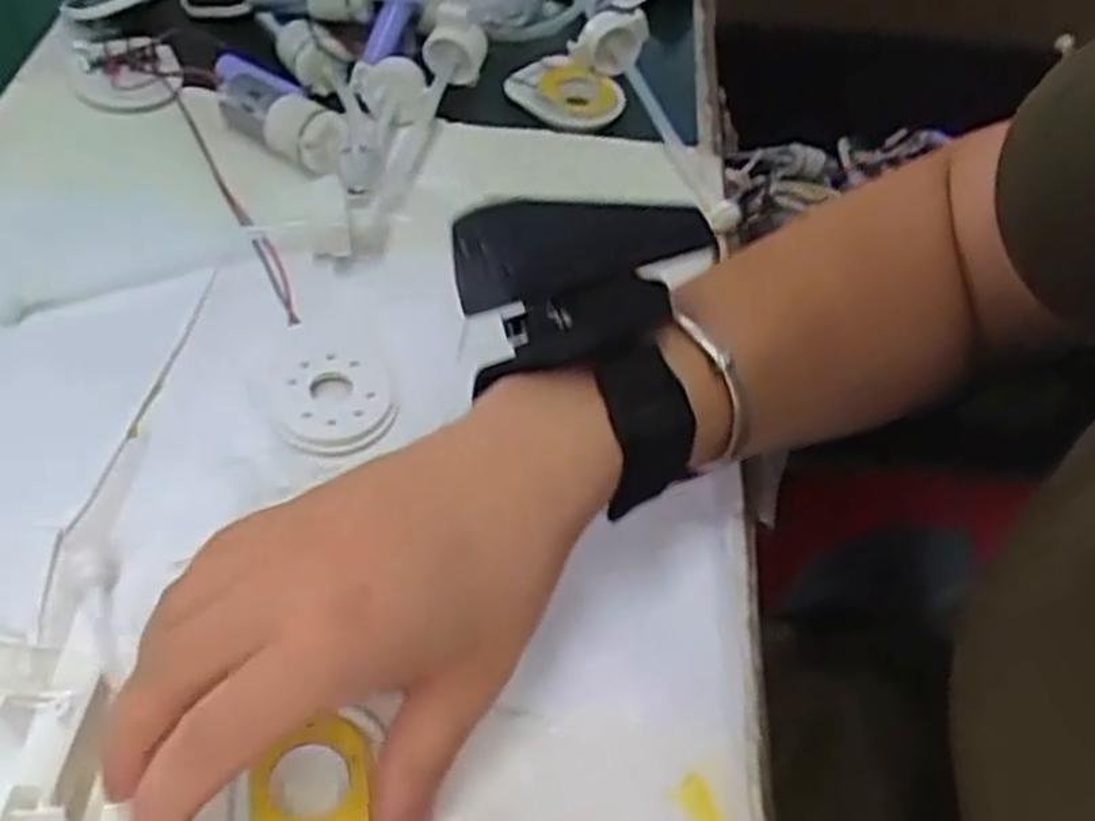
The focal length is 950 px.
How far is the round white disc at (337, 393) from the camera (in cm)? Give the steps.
Edge pixels: (276, 406), (397, 406)
Physical span ≈ 4.4 cm
Span in the image = 397 - 276 = 121 px
Distance from the camera = focal length · physical span / span in the image = 950 · 4.4 / 121 = 34.5 cm
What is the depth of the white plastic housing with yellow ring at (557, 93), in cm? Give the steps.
Edge pixels: (519, 69), (615, 121)
Physical span ≈ 5.6 cm
Span in the image = √((615 - 519)² + (121 - 69)²) = 109 px
Distance from the camera = focal length · physical span / span in the image = 950 · 5.6 / 109 = 48.8 cm
